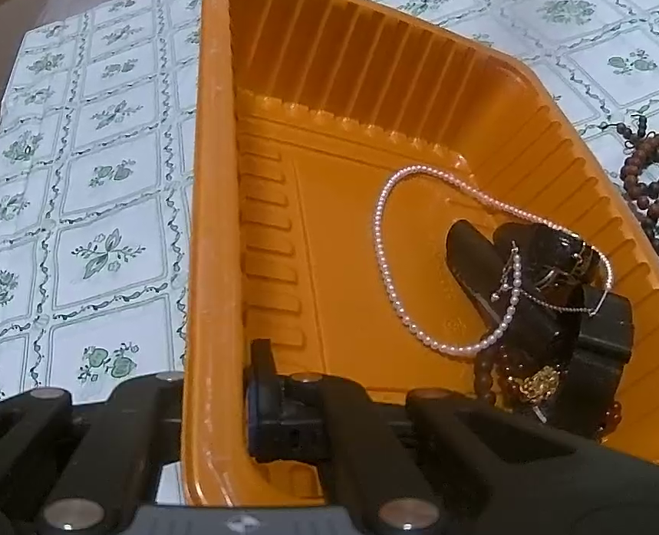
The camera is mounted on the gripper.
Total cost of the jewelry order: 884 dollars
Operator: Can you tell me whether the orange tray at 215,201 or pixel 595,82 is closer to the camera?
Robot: The orange tray at 215,201
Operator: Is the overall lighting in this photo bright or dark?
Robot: Bright
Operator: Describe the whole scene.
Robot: An orange plastic tray sits on a white tablecloth with a green leafy pattern in squares. Inside it are a pearl-like necklace, some dark objects and other beaded jewelry, while more dark beads lie on the cloth to the right. Black gripper parts are visible along the bottom of the view.
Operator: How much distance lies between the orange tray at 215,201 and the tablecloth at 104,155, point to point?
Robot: 12.9 inches
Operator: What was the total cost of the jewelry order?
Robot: 884 dollars
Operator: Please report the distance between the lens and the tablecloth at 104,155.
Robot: 16.7 inches
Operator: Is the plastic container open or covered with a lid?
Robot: It is open, with no lid on it.
